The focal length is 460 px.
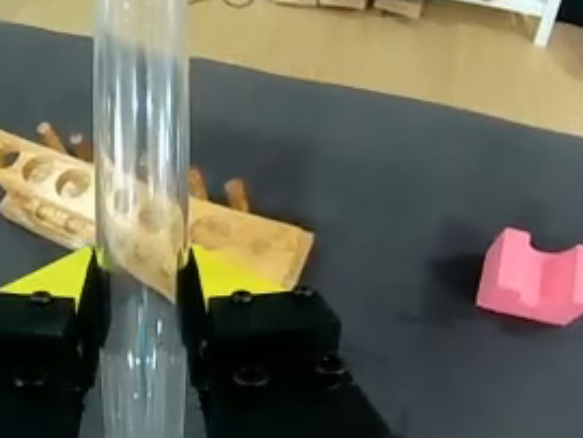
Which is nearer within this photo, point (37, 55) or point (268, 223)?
point (268, 223)

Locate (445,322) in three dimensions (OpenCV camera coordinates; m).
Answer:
(0.108, 0.075, 0.298)

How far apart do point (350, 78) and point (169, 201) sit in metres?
1.409

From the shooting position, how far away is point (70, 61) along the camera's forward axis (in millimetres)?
413

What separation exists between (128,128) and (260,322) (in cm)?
5.1

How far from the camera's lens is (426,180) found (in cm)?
34.8

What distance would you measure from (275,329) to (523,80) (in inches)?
62.65

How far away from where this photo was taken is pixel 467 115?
1.229 feet

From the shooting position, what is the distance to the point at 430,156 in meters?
0.357

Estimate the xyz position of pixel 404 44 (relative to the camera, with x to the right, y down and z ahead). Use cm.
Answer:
(41.8, -56.9, 148.1)

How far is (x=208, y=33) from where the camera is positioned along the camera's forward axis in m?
1.559

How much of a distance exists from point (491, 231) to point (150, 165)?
0.294 m

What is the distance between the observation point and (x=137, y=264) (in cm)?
10.0

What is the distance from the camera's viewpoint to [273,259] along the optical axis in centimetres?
22.9

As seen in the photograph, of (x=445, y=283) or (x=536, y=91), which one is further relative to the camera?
(x=536, y=91)

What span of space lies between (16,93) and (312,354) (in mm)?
444

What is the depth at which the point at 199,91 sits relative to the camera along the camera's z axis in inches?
15.41

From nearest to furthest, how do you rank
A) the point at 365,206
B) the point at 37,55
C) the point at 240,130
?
the point at 365,206, the point at 240,130, the point at 37,55

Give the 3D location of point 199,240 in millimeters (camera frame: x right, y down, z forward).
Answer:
(-47, 11, 234)

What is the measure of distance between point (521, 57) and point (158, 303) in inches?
65.95

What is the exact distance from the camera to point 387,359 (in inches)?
11.37

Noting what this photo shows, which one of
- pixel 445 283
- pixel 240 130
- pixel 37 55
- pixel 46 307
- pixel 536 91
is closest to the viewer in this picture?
pixel 46 307

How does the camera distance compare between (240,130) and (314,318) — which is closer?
(314,318)
